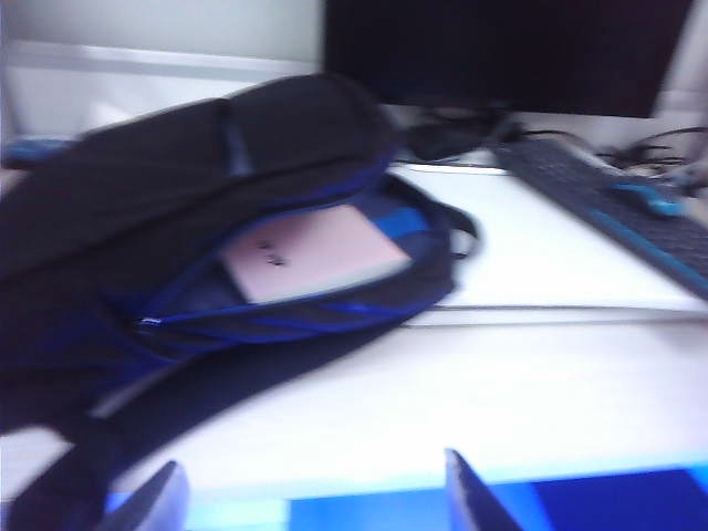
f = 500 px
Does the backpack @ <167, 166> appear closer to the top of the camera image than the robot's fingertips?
yes

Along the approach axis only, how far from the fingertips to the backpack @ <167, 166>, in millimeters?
358 millimeters

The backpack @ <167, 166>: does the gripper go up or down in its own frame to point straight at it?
down

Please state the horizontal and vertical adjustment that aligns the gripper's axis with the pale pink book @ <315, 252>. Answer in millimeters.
left 40 millimeters and down 140 millimeters

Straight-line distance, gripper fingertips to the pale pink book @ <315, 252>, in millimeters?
388 millimeters

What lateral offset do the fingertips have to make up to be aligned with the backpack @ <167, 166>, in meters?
left 0.164 meters

